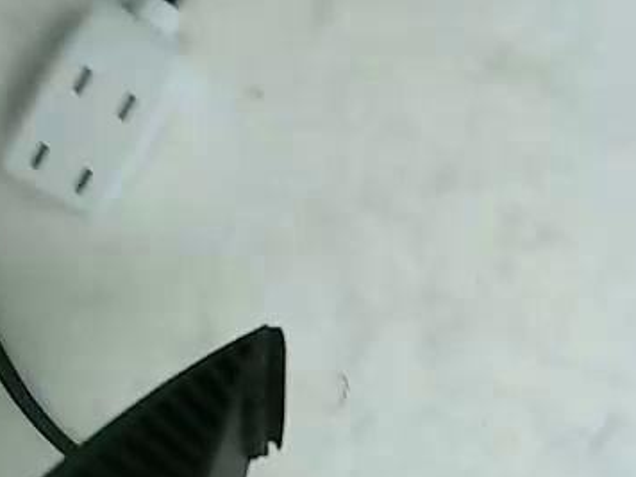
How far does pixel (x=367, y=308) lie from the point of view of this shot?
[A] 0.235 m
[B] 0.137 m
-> A
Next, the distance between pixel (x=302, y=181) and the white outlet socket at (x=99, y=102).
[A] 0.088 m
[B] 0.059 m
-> B
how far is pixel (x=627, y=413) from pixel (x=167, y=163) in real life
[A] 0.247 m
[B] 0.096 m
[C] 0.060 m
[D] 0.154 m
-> D
